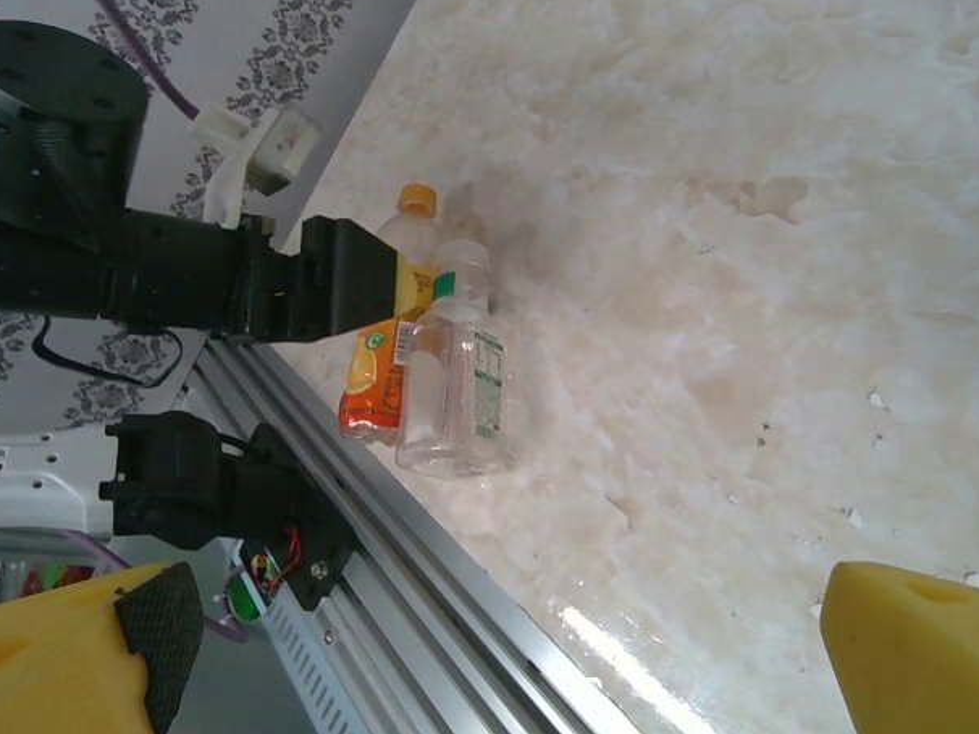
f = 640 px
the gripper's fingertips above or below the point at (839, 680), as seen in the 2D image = Above.
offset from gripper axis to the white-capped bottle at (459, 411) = 2.9 centimeters left / 12.7 centimeters down.
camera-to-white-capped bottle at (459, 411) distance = 38.7 centimeters.
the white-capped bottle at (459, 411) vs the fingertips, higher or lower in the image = Higher.
